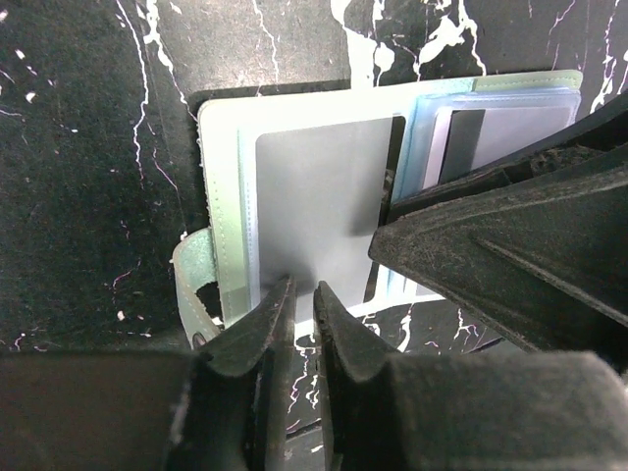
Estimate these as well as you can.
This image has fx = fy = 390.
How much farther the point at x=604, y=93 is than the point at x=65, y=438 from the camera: 15 cm.
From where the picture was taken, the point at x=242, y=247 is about 13 cm away.
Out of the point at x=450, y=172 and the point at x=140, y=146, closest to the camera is the point at x=140, y=146.
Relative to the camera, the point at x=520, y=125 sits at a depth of 14 cm.
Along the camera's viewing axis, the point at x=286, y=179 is 13 cm out.
